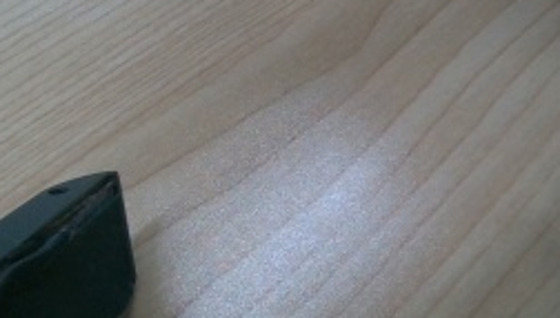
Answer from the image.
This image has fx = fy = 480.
the camera and the spot at (394,136) less than 6 centimeters apart? -> Nope.
What depth would a depth sensor at the camera report for the spot at (92,196), in cm? A rough figure will do. Digits only. -> 8
From the spot at (103,74), how far is the spot at (443,41), in cm? A rough figure will do. Digits only. -> 8
